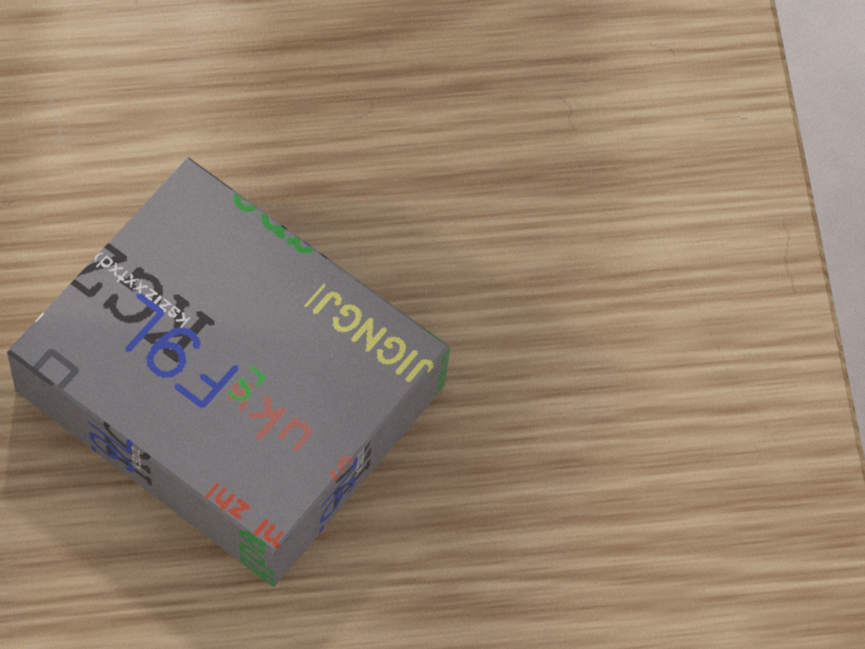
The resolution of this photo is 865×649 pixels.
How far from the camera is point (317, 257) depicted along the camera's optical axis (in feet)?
2.427

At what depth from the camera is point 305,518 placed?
2.334ft

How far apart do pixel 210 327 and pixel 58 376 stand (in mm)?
41

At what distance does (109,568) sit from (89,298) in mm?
70

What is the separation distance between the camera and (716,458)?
2.466 ft

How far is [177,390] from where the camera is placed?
28.43 inches

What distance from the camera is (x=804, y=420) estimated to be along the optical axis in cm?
75.7

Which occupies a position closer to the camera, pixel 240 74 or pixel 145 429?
pixel 145 429

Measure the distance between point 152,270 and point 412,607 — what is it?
0.363ft

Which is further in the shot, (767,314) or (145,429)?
(767,314)

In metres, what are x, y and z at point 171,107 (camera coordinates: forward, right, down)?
(0.787, -0.073, -0.060)

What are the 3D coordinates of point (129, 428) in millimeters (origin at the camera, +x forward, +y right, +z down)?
(717, -77, 26)

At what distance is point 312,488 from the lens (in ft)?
2.340

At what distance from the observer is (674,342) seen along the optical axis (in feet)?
2.510

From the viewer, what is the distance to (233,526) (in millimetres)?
711

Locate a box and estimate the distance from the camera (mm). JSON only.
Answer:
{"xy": [229, 369], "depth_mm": 725}

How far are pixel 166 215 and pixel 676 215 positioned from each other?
14.2 cm
